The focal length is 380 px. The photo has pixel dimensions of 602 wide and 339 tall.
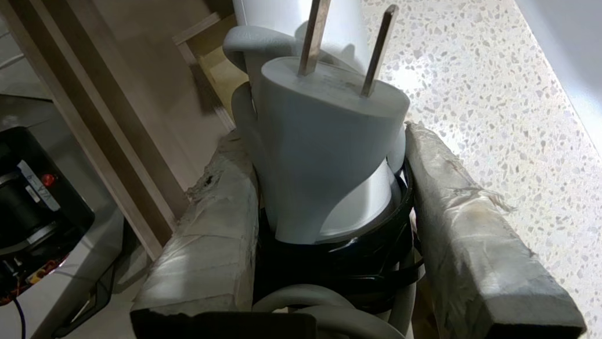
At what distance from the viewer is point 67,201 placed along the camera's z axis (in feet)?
2.890

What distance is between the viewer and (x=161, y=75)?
29.02 inches

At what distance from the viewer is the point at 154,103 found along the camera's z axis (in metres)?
0.746

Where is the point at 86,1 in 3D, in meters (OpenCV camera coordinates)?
(-0.416, -0.327, 0.722)

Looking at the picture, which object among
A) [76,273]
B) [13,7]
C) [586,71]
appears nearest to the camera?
[586,71]

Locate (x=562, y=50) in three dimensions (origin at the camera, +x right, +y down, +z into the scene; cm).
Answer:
(29.9, -13.6, 42.0)

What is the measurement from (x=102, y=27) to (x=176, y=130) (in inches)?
9.66

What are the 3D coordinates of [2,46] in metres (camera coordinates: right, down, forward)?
(-0.733, -0.302, 0.918)

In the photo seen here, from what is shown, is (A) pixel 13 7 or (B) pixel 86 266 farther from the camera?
(B) pixel 86 266

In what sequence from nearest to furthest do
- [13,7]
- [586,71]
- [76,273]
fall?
1. [586,71]
2. [13,7]
3. [76,273]

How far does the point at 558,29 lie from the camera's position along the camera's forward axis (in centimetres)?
41.9

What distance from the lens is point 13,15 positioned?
1.942ft

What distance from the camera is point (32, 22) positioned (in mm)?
636

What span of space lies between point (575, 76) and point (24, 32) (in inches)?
30.91

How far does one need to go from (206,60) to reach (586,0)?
59.5cm

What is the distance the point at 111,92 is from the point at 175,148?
16.0 centimetres

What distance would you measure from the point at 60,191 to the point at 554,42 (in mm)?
983

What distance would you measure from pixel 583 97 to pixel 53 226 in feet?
3.417

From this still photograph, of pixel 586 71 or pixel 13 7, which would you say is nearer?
pixel 586 71

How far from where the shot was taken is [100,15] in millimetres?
725

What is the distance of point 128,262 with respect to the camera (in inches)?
37.91

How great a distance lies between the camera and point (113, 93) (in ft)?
2.380

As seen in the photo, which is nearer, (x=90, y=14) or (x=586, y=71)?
(x=586, y=71)
